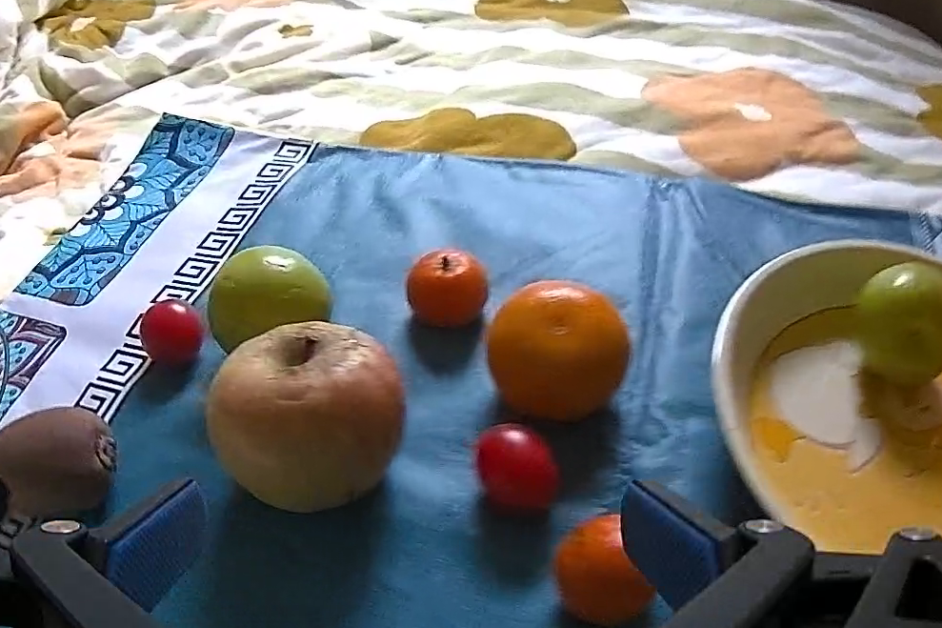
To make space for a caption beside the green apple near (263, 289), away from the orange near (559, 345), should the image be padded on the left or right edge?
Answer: Left
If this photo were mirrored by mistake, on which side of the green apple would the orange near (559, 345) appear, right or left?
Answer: Left
